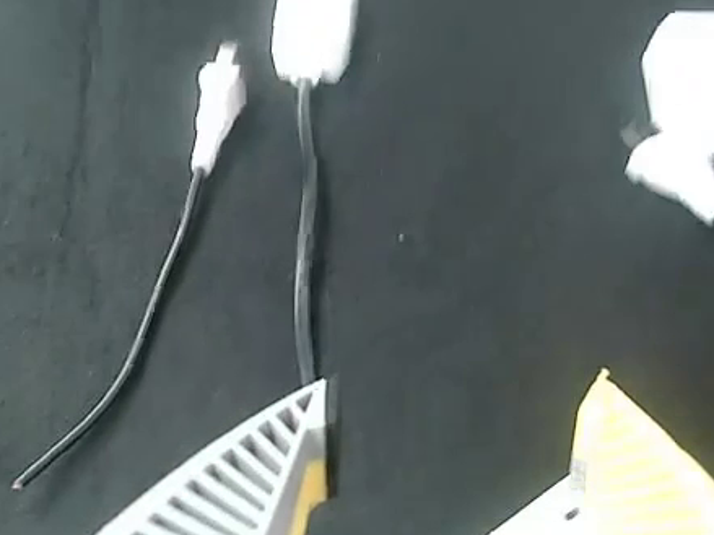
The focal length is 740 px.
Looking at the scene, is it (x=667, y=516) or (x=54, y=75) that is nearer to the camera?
(x=667, y=516)

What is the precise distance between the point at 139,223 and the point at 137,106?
0.059 meters

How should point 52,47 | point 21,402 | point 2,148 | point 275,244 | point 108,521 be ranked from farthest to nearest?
point 52,47, point 2,148, point 275,244, point 21,402, point 108,521

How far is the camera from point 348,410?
0.786ft

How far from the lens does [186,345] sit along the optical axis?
25.3 centimetres

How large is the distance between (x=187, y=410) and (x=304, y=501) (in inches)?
5.60

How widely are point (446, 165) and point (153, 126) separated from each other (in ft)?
0.392

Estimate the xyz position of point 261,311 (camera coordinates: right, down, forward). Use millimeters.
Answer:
(-33, 15, 258)

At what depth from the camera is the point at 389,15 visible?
0.332 meters

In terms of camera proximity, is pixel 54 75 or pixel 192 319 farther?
pixel 54 75

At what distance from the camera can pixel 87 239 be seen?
27.6cm

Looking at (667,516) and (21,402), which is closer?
(667,516)

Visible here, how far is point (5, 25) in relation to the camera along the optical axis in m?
0.335

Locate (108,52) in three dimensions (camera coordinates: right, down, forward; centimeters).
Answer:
(-10.8, -9.3, 32.5)

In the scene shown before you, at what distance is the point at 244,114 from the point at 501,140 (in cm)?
10.5

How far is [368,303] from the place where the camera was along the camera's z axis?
25.9 cm

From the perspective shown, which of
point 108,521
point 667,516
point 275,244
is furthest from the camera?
point 275,244

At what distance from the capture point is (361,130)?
0.299m

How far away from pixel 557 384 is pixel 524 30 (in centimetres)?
16.6

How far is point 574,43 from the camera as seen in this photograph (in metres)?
0.321

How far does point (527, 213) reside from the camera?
0.277 metres

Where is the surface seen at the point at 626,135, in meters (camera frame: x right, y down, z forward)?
(0.108, -0.052, 0.295)

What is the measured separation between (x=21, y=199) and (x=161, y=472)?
12.5cm
